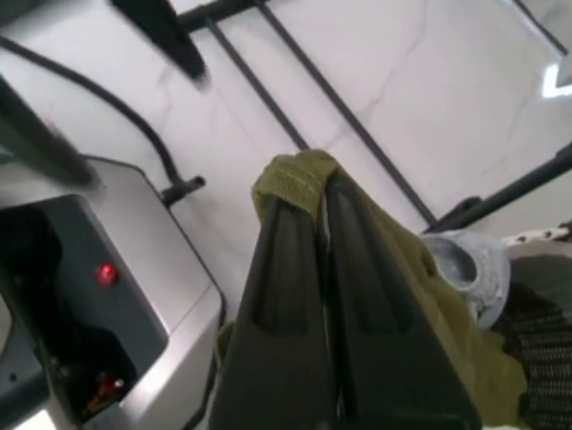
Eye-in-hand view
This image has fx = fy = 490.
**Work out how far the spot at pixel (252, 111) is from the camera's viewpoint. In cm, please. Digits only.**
109.6

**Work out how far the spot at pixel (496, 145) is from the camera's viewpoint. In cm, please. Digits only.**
121.1

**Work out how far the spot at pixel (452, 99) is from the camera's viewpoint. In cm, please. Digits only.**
122.8

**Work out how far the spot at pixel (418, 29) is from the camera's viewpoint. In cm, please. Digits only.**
128.1

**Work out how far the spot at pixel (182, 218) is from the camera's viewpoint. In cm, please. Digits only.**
97.9

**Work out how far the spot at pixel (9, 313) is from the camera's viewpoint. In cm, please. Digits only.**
43.9

